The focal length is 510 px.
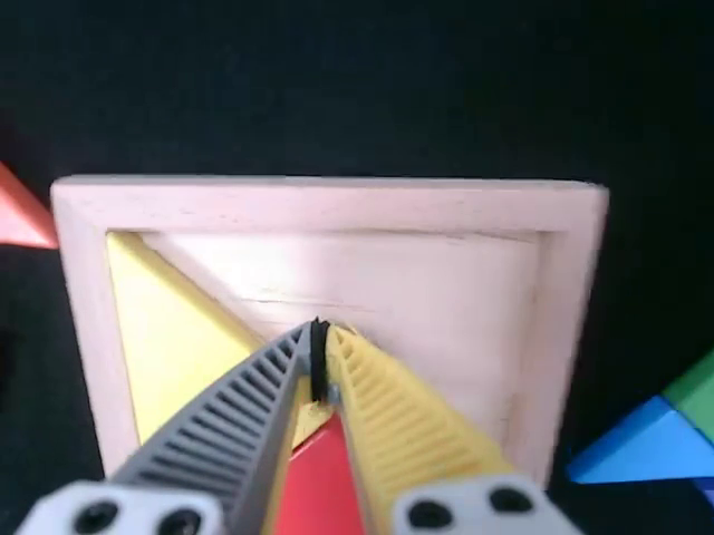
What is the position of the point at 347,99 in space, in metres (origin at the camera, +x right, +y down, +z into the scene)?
(0.001, -0.035, 0.109)

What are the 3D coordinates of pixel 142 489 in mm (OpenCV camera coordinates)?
(-29, 33, 73)

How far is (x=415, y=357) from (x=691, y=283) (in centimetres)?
7.2

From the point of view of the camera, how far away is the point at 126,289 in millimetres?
117

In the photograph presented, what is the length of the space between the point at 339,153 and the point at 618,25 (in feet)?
0.212

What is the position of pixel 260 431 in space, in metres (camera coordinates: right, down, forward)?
(-0.015, 0.030, 0.090)

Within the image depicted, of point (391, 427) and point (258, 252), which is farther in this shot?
point (258, 252)

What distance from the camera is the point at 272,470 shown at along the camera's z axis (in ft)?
0.300

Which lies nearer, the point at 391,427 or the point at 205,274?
the point at 391,427

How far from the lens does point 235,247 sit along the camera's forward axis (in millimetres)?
117

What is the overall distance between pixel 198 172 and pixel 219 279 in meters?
0.025

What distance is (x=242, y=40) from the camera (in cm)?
10.4

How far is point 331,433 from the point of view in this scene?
0.131m

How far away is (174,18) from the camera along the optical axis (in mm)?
102

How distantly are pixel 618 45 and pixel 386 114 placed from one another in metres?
0.051

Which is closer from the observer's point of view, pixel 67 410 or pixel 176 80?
pixel 176 80

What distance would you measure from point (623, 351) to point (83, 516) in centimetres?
12.7

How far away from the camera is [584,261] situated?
0.118 m

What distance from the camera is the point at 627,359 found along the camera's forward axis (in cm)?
13.5

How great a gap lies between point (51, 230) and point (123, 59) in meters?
0.041

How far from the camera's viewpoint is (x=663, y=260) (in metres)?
0.126
